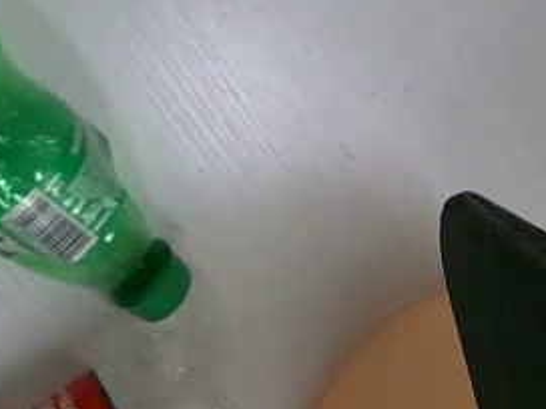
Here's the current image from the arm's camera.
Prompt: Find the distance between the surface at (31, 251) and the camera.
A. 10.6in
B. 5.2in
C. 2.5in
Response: A

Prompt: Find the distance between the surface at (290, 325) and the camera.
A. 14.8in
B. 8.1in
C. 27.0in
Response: A

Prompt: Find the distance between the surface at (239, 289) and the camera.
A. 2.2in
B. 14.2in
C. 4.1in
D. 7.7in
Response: B

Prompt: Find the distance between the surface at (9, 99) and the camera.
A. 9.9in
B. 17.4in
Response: A

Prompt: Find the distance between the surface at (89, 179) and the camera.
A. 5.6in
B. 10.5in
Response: B

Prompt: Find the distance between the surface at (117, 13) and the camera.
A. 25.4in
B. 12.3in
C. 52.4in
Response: B

